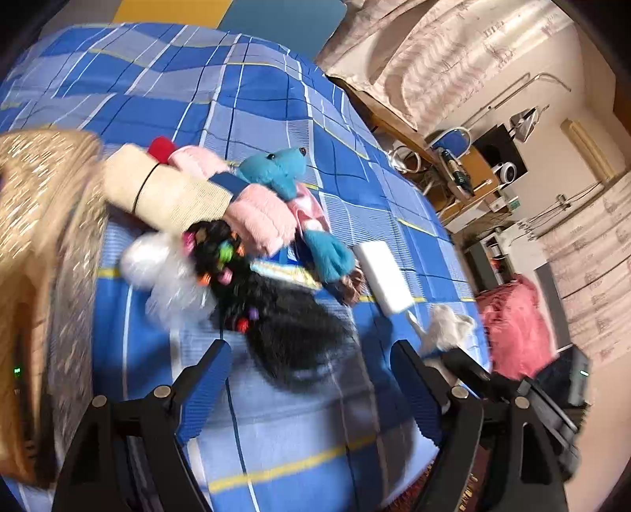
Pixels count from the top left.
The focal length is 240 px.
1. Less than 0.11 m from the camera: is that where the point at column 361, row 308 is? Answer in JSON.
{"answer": false}
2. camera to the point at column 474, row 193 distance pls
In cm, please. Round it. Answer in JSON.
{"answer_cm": 151}
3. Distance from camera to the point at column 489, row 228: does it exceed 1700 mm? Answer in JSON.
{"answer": true}
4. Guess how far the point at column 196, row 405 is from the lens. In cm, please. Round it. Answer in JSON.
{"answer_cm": 7}
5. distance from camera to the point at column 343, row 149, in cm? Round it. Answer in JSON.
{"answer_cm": 39}
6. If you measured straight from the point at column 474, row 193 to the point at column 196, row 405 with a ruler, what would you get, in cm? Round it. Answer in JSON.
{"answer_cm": 208}
